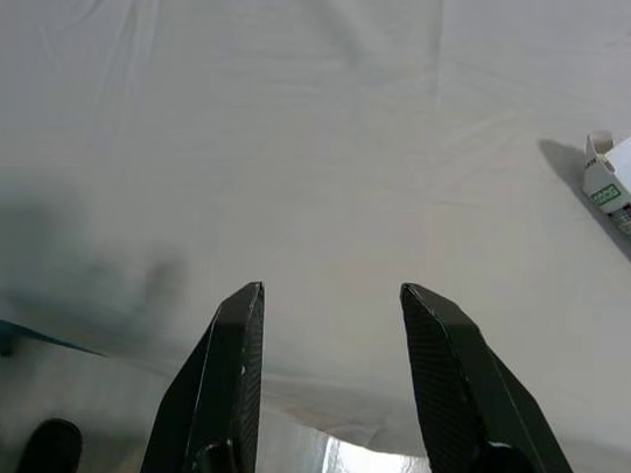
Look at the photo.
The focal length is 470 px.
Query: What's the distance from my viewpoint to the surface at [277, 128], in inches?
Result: 13.9
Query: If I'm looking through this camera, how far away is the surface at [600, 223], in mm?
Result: 337
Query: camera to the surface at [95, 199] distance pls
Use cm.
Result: 32.8
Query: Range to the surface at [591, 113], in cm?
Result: 36.6
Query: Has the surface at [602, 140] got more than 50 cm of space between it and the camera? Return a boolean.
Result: false
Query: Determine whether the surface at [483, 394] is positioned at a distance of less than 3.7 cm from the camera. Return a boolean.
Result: false
